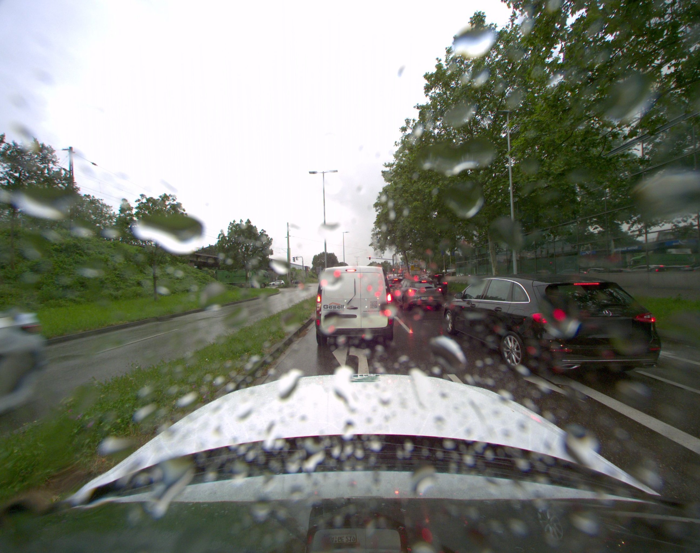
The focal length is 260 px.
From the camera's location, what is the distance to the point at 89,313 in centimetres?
462

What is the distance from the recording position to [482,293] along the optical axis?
17.5 ft

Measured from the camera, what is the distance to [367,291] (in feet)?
18.4

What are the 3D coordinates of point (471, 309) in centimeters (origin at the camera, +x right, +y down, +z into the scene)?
(243, 71, 546)

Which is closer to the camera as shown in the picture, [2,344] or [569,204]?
[2,344]

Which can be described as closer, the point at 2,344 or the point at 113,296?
the point at 2,344

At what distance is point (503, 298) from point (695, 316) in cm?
761

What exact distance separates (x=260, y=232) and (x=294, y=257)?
28160mm

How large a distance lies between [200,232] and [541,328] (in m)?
21.6

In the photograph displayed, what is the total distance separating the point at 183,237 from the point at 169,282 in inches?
432

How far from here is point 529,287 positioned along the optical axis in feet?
13.5

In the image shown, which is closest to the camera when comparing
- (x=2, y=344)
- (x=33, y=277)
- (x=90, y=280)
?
(x=2, y=344)

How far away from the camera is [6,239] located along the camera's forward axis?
725 inches

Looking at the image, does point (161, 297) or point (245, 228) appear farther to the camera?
point (245, 228)

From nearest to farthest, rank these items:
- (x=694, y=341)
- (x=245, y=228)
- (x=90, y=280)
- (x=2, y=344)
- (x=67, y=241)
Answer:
(x=2, y=344) < (x=694, y=341) < (x=90, y=280) < (x=67, y=241) < (x=245, y=228)

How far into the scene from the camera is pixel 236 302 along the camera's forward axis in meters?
20.9

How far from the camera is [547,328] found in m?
3.65

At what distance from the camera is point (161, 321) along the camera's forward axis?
1244 centimetres

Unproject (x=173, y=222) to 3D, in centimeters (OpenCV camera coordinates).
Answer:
(-1375, -391, 1987)

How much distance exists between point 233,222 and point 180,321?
66.0 ft

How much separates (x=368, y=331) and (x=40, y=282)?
68.1ft

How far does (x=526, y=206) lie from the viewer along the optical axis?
15.3 m

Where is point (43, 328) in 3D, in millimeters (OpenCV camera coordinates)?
(-4570, 780, 3840)
